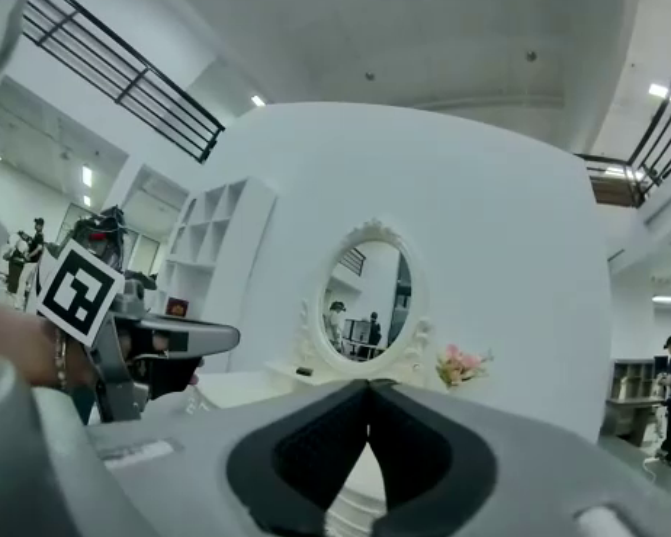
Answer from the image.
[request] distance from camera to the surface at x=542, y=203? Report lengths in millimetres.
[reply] It's about 689 millimetres away.
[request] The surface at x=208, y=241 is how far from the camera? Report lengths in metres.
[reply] The surface at x=208, y=241 sits about 1.477 metres away.
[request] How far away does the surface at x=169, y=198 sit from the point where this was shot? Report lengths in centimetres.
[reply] Maybe 307.4 centimetres.
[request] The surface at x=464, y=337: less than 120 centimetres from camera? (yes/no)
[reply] Yes.
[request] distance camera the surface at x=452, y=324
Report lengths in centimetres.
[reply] I'd say 76.3 centimetres.
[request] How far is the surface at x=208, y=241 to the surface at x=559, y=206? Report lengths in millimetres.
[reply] About 2051 millimetres.
